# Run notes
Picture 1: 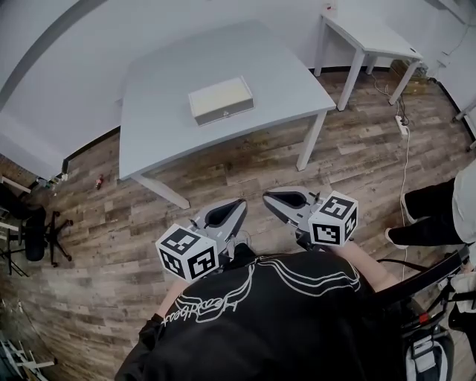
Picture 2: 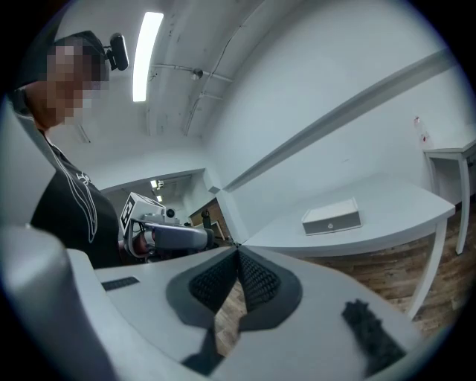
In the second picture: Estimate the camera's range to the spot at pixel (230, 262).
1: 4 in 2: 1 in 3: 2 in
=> 1
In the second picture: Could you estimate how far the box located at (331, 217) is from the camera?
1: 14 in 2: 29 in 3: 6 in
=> 1
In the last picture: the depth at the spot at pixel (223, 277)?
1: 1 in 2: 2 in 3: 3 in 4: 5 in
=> 3
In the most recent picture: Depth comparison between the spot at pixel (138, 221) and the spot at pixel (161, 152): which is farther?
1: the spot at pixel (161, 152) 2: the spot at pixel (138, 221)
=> 1
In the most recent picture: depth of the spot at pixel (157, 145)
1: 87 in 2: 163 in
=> 1
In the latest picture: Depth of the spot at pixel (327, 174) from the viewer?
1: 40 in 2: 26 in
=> 1
